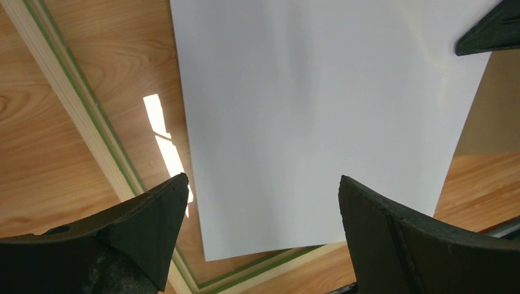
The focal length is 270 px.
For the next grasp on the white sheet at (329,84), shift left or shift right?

right

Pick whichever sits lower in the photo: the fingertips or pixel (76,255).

pixel (76,255)

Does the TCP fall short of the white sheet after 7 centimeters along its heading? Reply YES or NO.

YES

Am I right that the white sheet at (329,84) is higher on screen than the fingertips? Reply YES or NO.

YES

